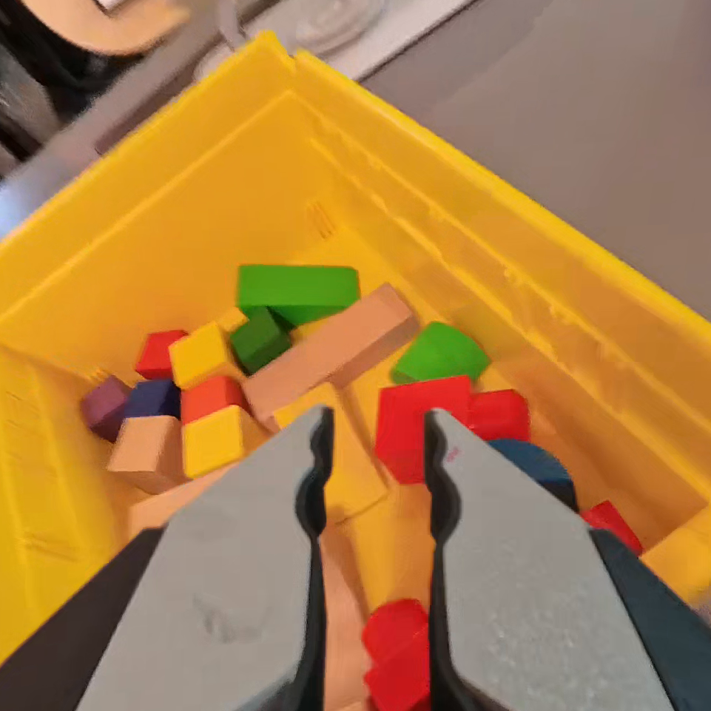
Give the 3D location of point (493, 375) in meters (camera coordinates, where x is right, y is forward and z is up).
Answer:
(0.063, 0.270, -0.011)

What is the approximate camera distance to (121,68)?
177.7 centimetres

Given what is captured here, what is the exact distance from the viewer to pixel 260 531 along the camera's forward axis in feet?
0.299

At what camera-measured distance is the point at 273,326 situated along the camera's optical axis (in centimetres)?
31.2

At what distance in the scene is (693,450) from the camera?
0.159 meters

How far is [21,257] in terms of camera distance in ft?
1.014

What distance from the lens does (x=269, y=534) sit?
9.0 cm

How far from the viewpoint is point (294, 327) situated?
0.340 m

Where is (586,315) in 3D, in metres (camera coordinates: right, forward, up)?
(0.067, 0.176, 0.010)

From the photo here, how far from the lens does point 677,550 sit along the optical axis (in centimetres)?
15.3

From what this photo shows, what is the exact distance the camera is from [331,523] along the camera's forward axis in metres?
0.255

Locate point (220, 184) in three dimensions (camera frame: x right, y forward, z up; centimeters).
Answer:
(-6.9, 33.4, 8.3)
